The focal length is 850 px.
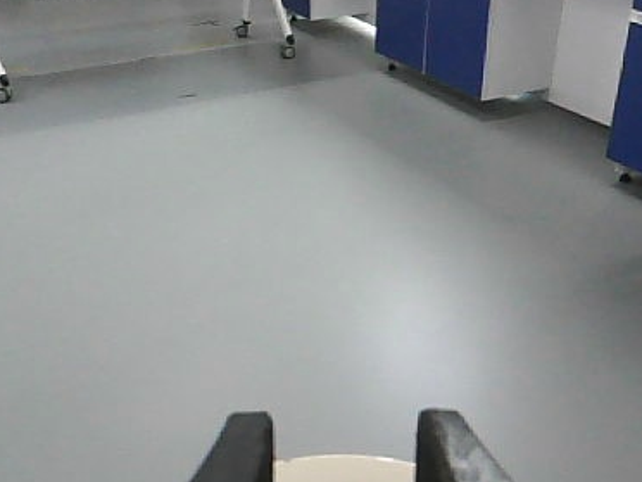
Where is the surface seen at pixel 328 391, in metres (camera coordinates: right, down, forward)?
(0.016, 0.308, 1.739)

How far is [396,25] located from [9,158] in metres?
1.640

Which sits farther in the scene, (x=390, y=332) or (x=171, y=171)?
(x=171, y=171)

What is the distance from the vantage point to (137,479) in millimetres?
1512

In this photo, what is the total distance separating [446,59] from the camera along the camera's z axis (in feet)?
10.982

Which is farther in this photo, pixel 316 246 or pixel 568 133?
pixel 568 133

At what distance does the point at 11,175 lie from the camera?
2795 millimetres

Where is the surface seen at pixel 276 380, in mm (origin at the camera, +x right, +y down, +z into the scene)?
(-92, 292, 1770)

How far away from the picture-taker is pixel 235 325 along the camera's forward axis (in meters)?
1.962

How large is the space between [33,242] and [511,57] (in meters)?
1.841

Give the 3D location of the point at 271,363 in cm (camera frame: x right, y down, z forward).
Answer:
(-10.6, 26.4, 182.7)

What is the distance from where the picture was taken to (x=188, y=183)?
8.923 ft

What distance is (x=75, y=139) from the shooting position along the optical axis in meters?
3.094

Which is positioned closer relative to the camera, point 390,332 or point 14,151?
point 390,332

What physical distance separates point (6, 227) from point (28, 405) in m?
0.881

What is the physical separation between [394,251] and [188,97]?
1558 mm

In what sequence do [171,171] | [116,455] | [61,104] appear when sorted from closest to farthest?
[116,455] < [171,171] < [61,104]

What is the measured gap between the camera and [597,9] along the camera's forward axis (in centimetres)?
305.3

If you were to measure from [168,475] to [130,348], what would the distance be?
0.436 meters

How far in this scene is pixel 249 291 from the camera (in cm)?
210.8

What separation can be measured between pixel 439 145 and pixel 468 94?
0.371 metres

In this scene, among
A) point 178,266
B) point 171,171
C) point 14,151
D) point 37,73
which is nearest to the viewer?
point 178,266

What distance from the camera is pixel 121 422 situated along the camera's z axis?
5.430 ft
